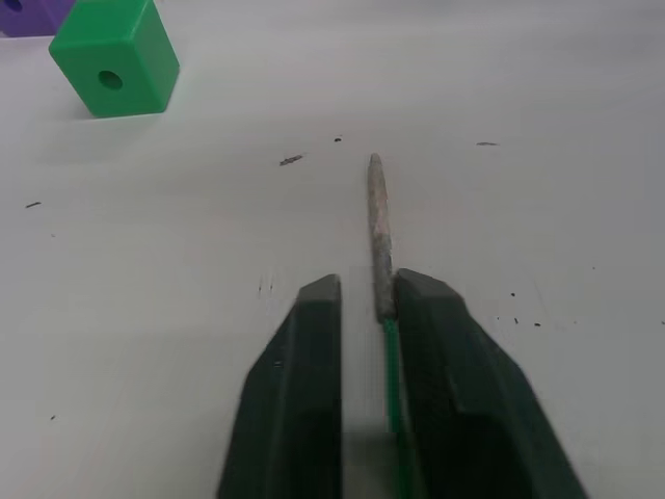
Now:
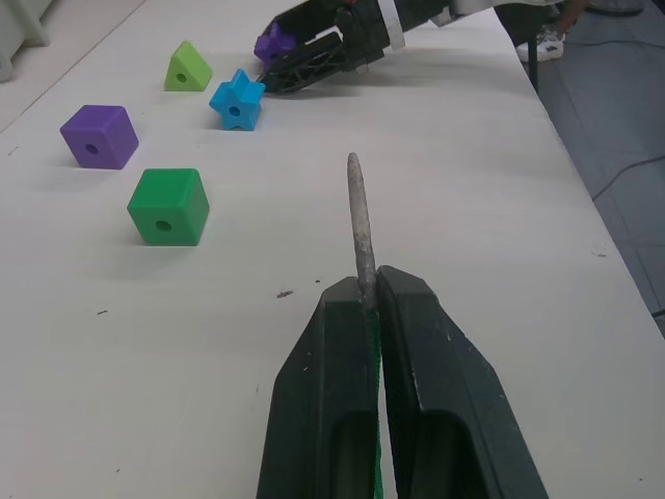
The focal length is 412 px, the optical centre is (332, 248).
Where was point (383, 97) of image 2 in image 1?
out of view
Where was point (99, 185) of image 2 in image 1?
[30, 54]
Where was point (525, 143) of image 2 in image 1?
out of view
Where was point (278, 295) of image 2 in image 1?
[282, 162]
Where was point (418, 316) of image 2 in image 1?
on the gripper
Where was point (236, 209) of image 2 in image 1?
[216, 65]
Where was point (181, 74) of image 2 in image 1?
out of view
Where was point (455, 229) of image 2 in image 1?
[528, 64]
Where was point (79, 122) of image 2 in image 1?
out of view
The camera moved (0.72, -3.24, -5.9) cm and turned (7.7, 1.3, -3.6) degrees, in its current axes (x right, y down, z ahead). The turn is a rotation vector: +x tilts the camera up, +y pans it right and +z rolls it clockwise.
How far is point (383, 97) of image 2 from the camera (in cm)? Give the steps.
Same point in image 1: out of view, so can't triangulate
Estimated depth ≈ 31.3 cm
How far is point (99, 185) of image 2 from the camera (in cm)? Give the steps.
Same point in image 1: (30, 54)
Lens distortion: small
Without the rotation = (30, 54) rotated by (-7.7, -1.3, 3.6) degrees = (43, 98)
Shift in y = 98 − 185 = -87 px
Pixels from centre = 98 − 248 = -150 px
Depth = (focal length × move down − pixels from centre × move ahead) / shift = (412 × (-3.24) − (-150) × (-5.9)) / (-87) = (-1334.88 − 885) / (-87) = -2219.88 / (-87) = 25.5 cm
